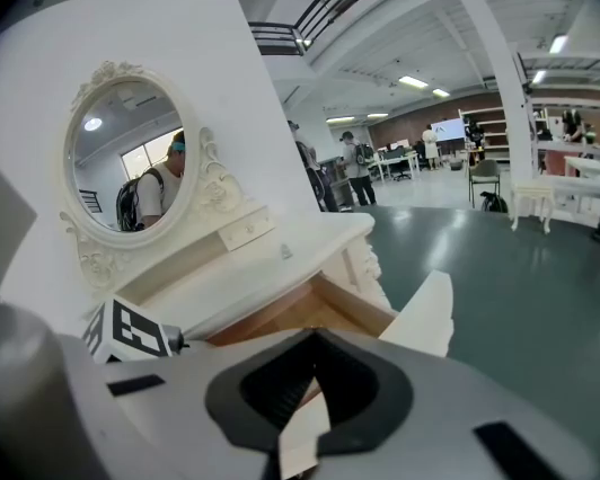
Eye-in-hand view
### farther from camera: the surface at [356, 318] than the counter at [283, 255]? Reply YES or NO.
NO.

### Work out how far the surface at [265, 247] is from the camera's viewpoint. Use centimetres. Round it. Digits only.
42

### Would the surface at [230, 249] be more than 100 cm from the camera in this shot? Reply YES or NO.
NO.

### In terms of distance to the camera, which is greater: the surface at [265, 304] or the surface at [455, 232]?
surface at [455, 232]

